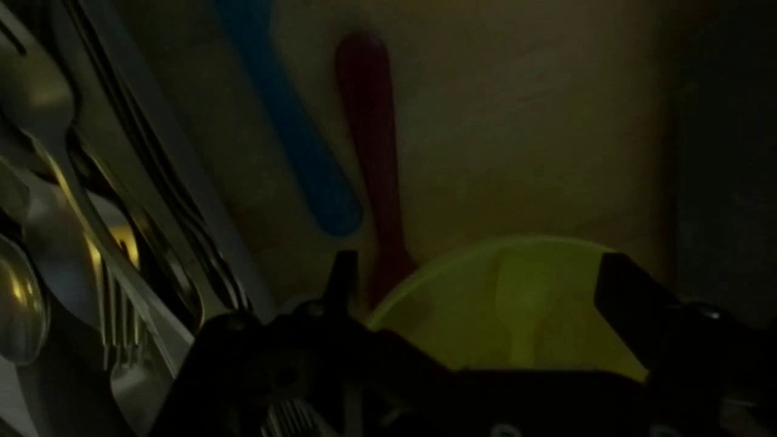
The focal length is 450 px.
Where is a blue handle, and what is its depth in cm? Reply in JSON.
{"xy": [332, 204], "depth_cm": 21.0}
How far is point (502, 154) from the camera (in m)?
0.212
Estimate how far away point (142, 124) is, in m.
0.153
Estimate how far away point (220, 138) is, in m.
0.193
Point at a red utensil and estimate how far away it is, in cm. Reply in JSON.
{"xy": [362, 53], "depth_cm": 18.4}
